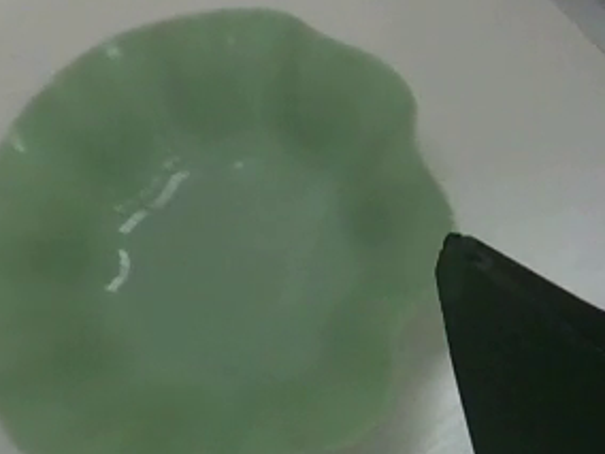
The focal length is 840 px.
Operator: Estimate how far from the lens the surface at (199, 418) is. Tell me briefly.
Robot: The surface at (199, 418) sits 37.7cm from the camera.
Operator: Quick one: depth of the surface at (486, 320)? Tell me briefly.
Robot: The surface at (486, 320) is at a depth of 12.8cm.
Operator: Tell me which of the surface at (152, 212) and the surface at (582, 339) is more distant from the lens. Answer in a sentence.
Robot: Of the surface at (152, 212) and the surface at (582, 339), the one sitting further away is the surface at (152, 212).
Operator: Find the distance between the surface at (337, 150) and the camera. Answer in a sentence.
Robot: The range from the camera to the surface at (337, 150) is 39.2cm.
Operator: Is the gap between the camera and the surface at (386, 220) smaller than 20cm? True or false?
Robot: False
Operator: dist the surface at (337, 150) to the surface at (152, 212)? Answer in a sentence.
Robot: The estimated distance from the surface at (152, 212) to the surface at (337, 150) is 10.6cm.
